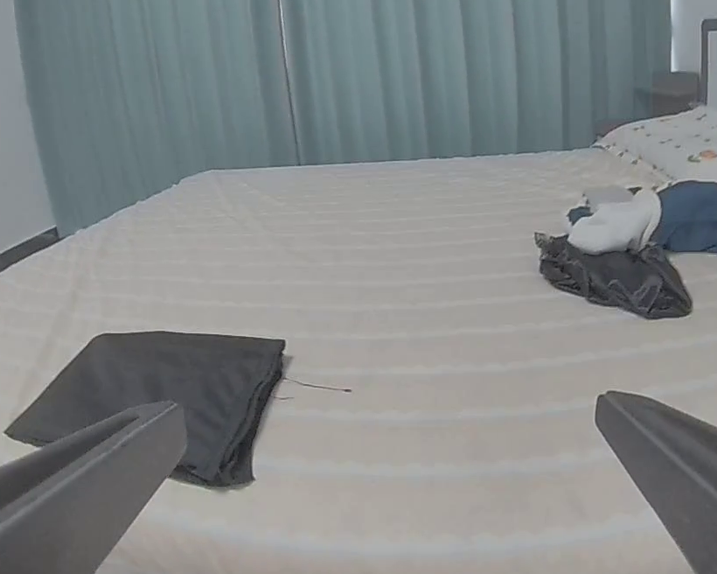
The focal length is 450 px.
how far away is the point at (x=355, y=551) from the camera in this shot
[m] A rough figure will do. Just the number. 0.4
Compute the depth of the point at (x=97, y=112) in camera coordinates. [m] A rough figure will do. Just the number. 2.1
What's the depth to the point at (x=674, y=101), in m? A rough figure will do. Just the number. 1.4
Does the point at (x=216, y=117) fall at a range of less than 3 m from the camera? Yes.
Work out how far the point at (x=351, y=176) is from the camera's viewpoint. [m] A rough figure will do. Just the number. 1.5
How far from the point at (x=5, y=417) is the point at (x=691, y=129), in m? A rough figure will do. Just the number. 1.7
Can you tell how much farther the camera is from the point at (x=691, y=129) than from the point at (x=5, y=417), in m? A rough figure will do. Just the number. 0.6
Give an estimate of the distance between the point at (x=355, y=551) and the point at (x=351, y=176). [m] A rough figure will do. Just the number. 1.3
